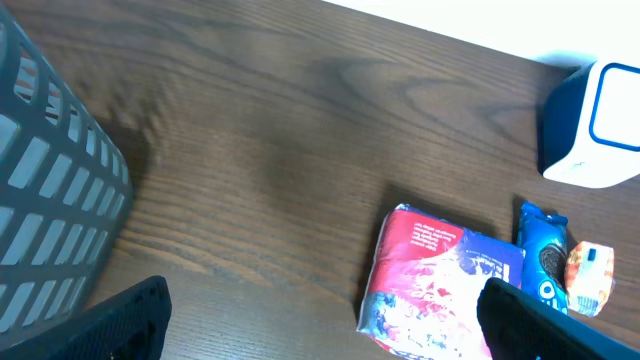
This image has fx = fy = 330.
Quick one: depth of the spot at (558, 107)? ~15.2 in.
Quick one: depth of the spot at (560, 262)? ~13.1 in.
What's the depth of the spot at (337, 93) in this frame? ~15.1 in.
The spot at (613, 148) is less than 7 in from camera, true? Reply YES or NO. NO.
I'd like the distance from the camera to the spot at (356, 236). ~13.4 in.
